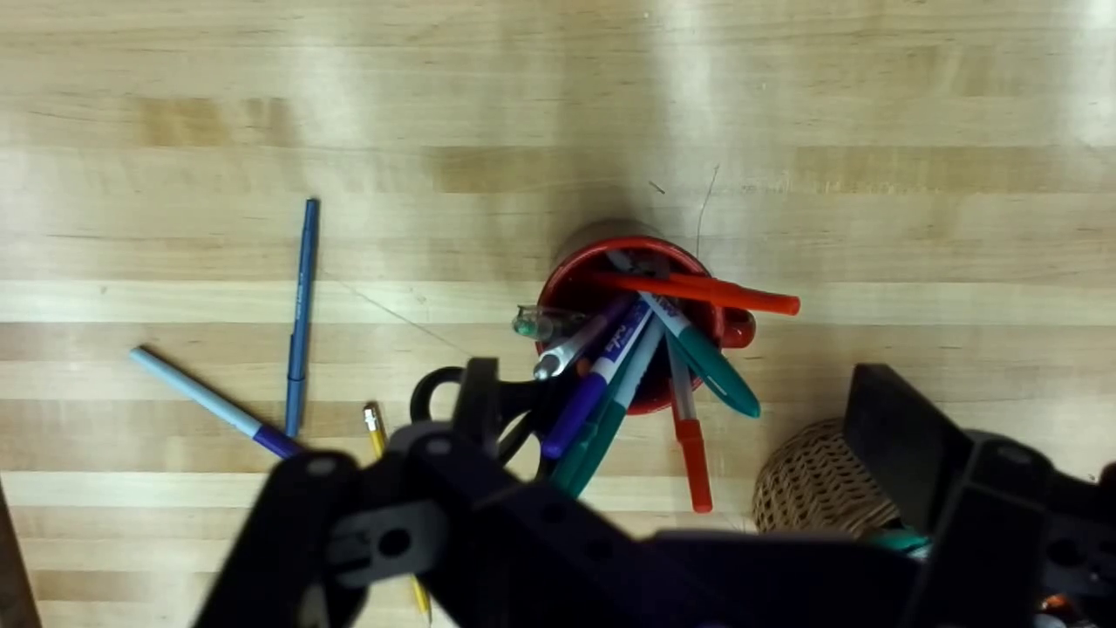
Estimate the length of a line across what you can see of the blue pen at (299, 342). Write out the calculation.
Real span ≈ 15.1 cm
Edges: (292, 436), (310, 199)
Apparent span = sqrt((310 - 292)^2 + (436 - 199)^2) = 238 px
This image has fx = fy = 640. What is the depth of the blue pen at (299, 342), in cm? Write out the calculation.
Depth = focal length * real span / apparent span = 640 * 15.1 / 238 = 40.6 cm
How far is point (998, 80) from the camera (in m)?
0.345
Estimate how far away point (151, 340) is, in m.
0.397
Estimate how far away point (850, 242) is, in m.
0.373
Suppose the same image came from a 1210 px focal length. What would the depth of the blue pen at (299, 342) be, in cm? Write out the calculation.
Depth = focal length * real span / apparent span = 1210 * 15.1 / 238 = 76.8 cm
